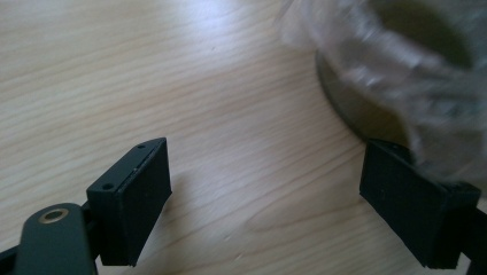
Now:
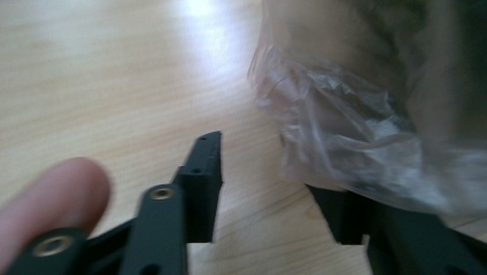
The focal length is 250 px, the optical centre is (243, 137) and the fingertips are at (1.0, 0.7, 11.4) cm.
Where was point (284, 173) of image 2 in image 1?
[322, 132]
